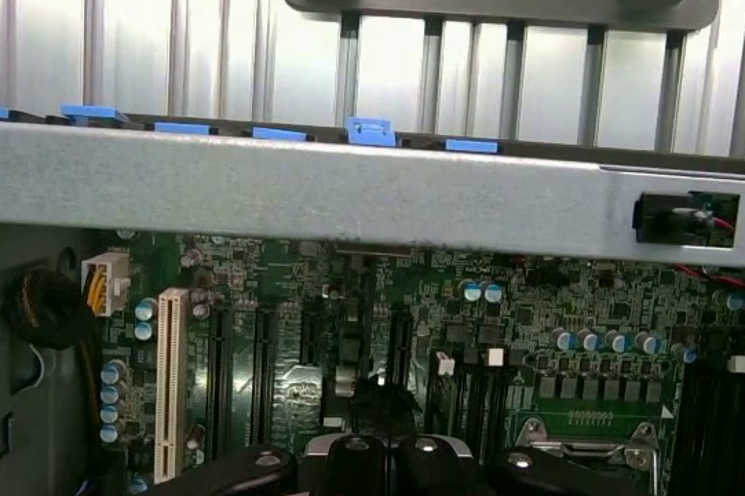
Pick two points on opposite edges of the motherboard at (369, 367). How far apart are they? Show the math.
Physical span ≈ 27.3 cm
Opposite edges: (105, 360), (683, 377)
Apparent span = √((683 - 105)² + (377 - 360)²) = 578 px
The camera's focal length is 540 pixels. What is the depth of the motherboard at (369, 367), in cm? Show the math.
Distance from the camera = focal length · physical span / apparent span = 540 · 27.3 / 578 = 25.5 cm
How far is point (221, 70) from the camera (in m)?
0.253
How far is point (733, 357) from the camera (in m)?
0.242
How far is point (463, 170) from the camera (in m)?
0.094
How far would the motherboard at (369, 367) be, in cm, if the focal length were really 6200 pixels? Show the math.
Distance from the camera = focal length · physical span / apparent span = 6200 · 27.3 / 578 = 292.8 cm
